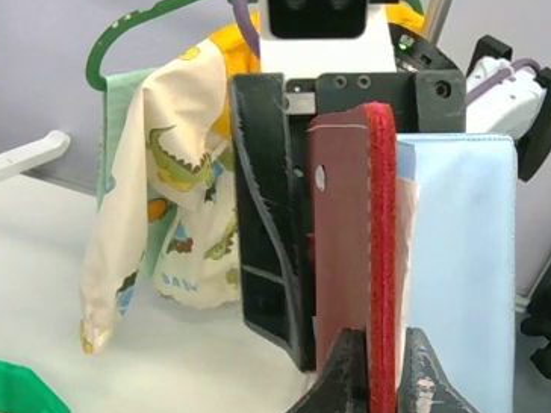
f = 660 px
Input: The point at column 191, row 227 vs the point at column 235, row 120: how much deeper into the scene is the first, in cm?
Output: 42.6 centimeters
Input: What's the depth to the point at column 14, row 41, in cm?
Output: 98.5 centimeters
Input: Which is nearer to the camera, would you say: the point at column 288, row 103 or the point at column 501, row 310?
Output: the point at column 501, row 310
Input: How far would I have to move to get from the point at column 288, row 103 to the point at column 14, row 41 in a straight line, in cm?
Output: 82.4 centimeters
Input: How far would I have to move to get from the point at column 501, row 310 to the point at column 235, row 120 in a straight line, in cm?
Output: 12.4 centimeters
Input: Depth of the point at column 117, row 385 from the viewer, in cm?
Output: 73.7 centimeters
